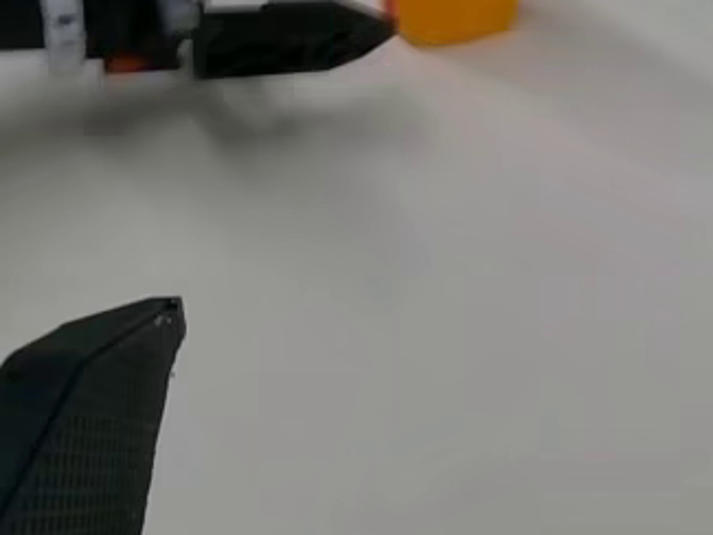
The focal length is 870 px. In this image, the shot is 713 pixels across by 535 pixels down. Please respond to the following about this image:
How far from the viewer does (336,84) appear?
34.5 cm

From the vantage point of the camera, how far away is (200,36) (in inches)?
11.59

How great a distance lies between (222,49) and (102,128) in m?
0.059

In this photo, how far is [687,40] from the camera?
14.44 inches

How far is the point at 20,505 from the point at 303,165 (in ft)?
0.824

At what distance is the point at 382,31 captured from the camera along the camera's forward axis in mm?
323

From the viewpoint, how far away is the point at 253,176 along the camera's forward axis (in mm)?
304

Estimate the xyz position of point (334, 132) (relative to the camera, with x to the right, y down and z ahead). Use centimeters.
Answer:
(-0.8, -5.1, 32.2)

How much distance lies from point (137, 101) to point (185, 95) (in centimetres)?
1.9

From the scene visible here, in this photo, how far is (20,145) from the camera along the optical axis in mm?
317

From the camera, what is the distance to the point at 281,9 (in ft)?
0.992

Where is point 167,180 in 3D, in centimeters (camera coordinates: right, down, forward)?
(-6.5, -3.0, 30.2)

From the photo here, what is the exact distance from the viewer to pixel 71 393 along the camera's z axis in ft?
0.239

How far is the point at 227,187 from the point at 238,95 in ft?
0.183

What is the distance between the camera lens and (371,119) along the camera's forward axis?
1.078 feet

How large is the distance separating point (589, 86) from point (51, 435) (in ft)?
1.024

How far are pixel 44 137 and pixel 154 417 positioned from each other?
25.3 cm

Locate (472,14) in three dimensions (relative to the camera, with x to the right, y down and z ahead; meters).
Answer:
(0.050, -0.108, 0.362)
